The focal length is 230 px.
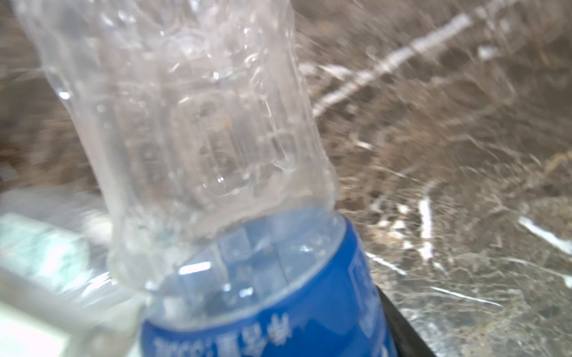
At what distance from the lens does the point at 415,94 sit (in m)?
0.15

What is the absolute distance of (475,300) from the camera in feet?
0.48

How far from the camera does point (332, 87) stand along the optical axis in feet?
0.55

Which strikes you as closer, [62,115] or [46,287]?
[46,287]

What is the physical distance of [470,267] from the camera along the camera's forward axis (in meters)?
0.15

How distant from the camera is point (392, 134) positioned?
157mm

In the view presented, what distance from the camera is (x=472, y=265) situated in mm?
145

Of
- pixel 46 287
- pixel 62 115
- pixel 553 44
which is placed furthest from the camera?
pixel 62 115

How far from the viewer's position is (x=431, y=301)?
0.496 feet

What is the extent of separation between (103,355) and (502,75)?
12.21 inches

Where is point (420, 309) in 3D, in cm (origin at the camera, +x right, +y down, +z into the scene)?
(8.9, 8.1, 15.3)

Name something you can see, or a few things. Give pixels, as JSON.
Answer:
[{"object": "blue label", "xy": [311, 313]}]

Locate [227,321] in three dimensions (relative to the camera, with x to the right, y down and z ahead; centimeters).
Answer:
(-1.8, 4.1, 7.1)

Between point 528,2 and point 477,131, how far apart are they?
8.3 centimetres

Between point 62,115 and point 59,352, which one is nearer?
point 59,352

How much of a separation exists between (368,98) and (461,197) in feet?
0.28

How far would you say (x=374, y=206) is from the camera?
0.16 meters
